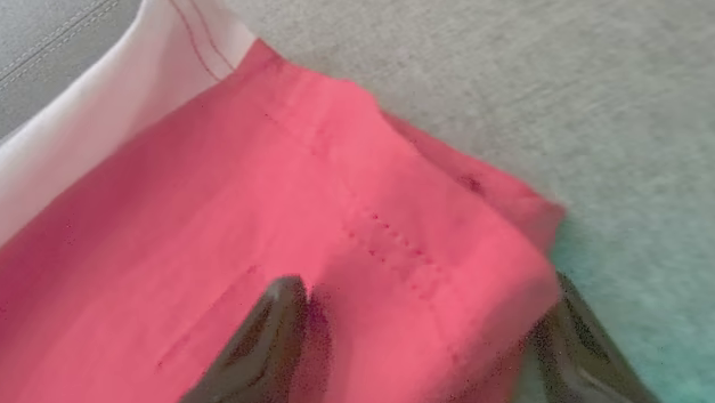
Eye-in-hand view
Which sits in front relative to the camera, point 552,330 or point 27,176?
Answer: Point 552,330
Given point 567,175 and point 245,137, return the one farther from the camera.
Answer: Point 245,137
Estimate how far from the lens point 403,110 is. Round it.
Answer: Around 5 inches
